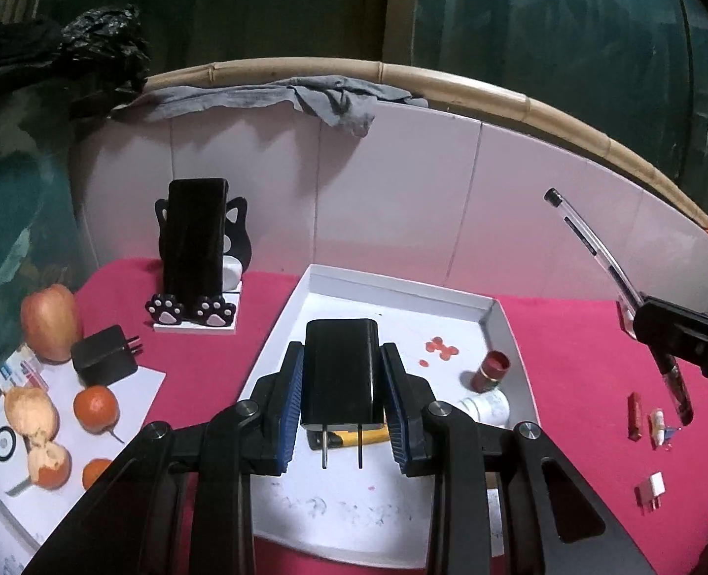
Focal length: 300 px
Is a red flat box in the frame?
No.
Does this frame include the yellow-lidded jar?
No.
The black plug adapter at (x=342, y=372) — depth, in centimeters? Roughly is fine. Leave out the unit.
11
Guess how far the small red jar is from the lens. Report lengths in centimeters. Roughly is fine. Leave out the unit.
27
